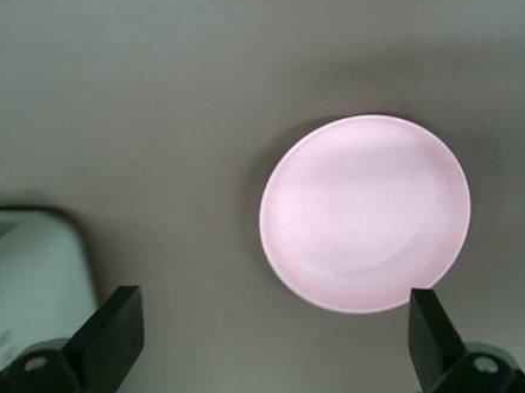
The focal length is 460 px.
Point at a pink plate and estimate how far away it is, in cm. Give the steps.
Pixel: (365, 203)
Edge pixels: (260, 214), (469, 214)
Span in the image = 469 − 260 = 209 px
Physical span ≈ 19.8 cm
Depth = focal length × physical span / span in the image = 460 × 19.8 / 209 = 43.6 cm
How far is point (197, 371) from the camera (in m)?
0.494
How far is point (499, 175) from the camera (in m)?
0.458
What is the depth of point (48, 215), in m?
0.435
